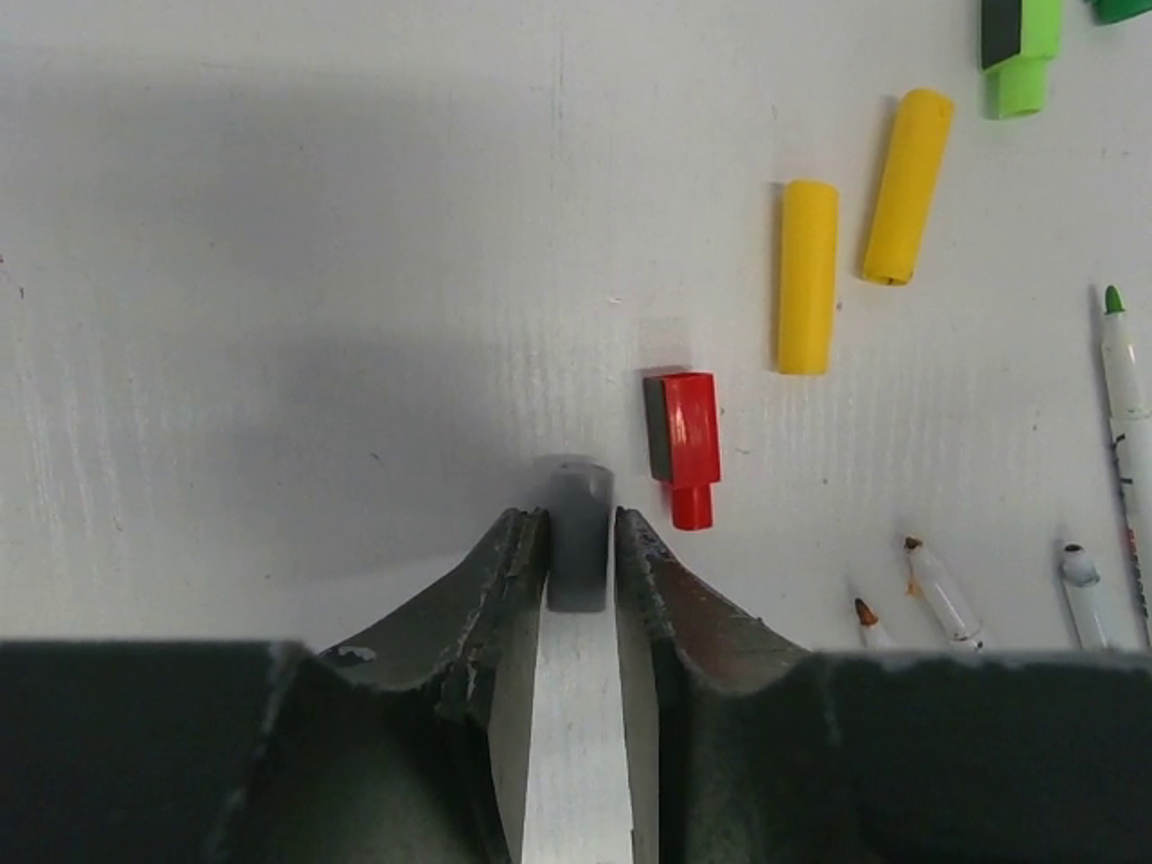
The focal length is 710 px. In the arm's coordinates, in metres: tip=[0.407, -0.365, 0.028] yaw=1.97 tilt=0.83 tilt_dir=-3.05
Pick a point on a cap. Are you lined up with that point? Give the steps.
Cap: at (805, 310)
Going straight down, the gripper lands at: (575, 523)
Offset right in the image: about 0.051 m
Offset up in the image: about 0.045 m
Image right, in the arm's axes = (cos(yaw), sin(yaw)) = (cos(1.97), sin(1.97)) = (-0.389, 0.921)
Image up, in the arm's axes = (-sin(yaw), cos(yaw)) = (-0.921, -0.389)
Move = offset right * image right + offset up * image up = 0.051 * (-0.389, 0.921) + 0.045 * (-0.921, -0.389) = (-0.061, 0.029) m
Target = tip + move = (0.407, -0.365) + (-0.061, 0.029) = (0.346, -0.336) m
Distance to move = sqrt((-0.061)^2 + 0.029^2) = 0.068 m
Lined up (within 0.02 m)? 0.068 >= 0.02, so no
